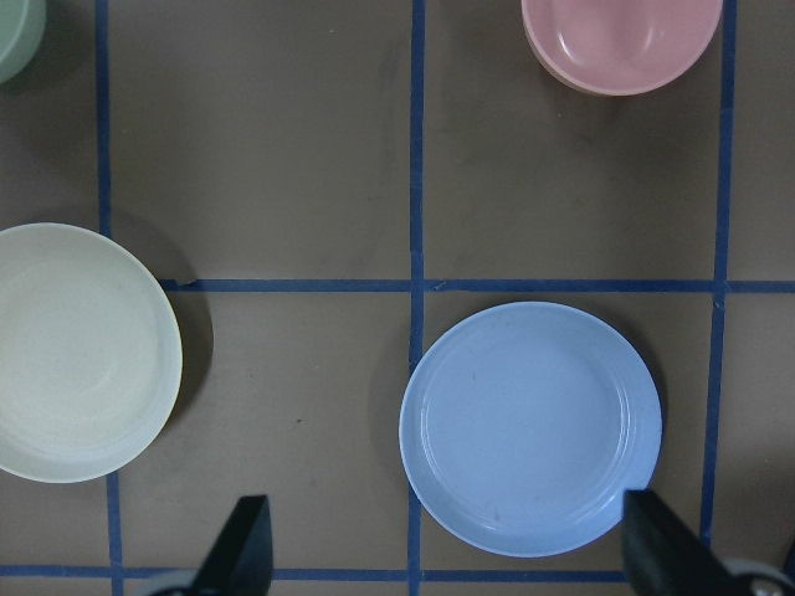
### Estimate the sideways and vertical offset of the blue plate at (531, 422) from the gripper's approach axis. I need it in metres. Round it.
You'd move 0.09 m to the right and 0.07 m down.

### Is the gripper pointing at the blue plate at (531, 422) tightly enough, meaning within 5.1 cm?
nope

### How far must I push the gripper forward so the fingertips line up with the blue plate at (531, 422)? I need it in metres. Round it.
Still 0.30 m.

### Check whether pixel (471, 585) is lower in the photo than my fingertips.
Yep.

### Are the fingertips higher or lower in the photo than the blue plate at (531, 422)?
In the photo, the fingertips appear lower than the blue plate at (531, 422).

